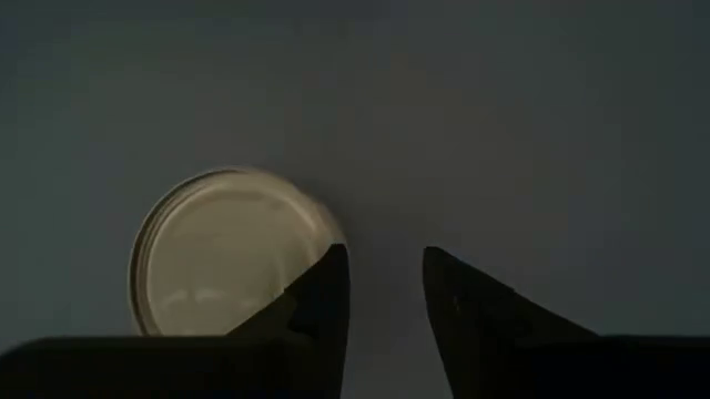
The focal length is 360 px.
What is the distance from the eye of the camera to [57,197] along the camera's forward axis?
0.612 feet

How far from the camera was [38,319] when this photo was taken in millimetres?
184

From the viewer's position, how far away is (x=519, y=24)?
0.547 feet

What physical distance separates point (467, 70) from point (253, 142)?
108mm

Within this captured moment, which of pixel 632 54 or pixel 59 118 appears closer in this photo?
pixel 632 54

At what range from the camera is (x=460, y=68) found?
6.64 inches

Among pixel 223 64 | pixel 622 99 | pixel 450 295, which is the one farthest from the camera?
pixel 223 64

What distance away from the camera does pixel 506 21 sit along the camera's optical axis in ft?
0.55

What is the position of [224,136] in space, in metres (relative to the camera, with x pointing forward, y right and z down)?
(0.179, -0.066, -0.033)

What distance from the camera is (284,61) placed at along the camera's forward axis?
0.18 meters

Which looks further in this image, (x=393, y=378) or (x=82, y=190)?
(x=82, y=190)

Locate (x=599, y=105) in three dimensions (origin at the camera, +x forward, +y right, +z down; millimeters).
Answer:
(161, 110, -44)

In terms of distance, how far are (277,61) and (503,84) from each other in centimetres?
10.9

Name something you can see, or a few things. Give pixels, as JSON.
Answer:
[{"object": "tin", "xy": [231, 251]}]

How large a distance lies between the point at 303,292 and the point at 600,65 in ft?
0.56

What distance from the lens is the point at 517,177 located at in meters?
0.16

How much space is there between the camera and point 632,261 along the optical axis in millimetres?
156

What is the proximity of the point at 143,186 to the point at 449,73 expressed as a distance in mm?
162
